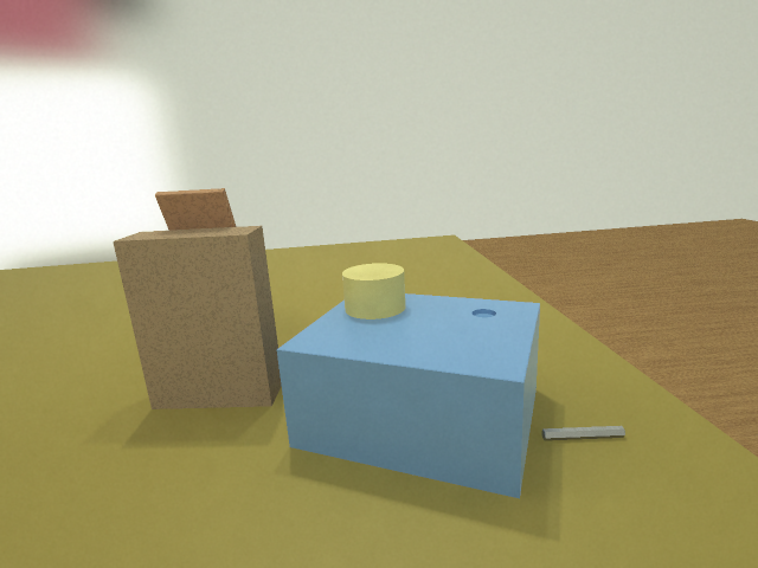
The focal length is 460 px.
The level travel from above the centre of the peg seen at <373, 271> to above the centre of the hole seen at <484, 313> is 83 mm.
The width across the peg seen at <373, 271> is 47 mm.
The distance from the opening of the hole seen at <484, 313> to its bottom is 4 mm.
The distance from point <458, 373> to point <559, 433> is 107 mm.
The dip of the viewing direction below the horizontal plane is 17°.
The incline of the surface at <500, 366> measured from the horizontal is 0°.
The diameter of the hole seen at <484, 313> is 17 mm.
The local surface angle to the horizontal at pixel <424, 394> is 90°.
